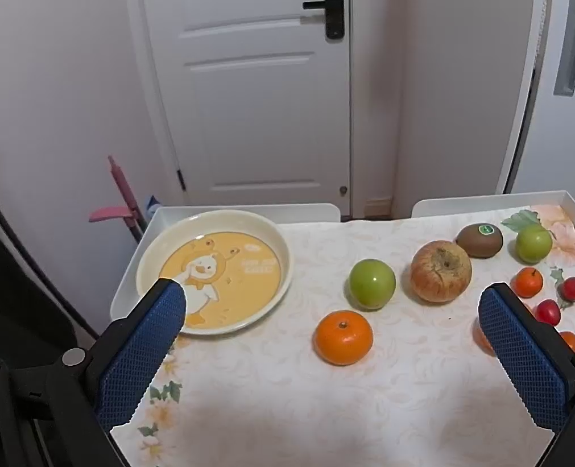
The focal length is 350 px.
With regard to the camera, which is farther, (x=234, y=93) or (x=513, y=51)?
(x=234, y=93)

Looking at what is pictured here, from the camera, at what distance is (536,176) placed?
1.640ft

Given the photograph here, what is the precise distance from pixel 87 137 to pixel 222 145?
1.949 ft

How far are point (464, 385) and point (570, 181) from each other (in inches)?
19.16

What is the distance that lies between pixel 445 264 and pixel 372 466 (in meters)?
0.22

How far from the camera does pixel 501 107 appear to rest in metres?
0.47

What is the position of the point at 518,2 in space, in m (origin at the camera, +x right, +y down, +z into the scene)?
(0.329, -0.327, 0.339)

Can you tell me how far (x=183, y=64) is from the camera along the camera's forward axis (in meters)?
1.16

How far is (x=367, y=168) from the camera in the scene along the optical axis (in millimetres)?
1428

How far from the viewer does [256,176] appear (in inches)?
58.81

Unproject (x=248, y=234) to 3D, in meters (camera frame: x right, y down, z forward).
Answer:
(-0.055, 0.002, 0.485)

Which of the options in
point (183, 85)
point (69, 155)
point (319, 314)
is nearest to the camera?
point (319, 314)

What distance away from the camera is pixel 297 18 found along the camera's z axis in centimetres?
102.3

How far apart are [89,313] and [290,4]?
46.55 inches

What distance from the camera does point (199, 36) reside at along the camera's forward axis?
3.565 ft

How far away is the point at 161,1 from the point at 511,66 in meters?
1.15

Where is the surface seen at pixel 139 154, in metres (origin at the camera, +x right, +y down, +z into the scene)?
(-0.582, -0.285, 1.246)

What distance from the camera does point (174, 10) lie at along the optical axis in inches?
40.00

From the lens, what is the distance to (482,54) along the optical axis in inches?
19.68

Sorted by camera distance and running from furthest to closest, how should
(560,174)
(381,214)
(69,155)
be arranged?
1. (381,214)
2. (69,155)
3. (560,174)

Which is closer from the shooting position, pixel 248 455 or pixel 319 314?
pixel 248 455

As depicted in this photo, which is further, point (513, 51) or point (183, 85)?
point (183, 85)

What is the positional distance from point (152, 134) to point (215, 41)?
0.47 metres
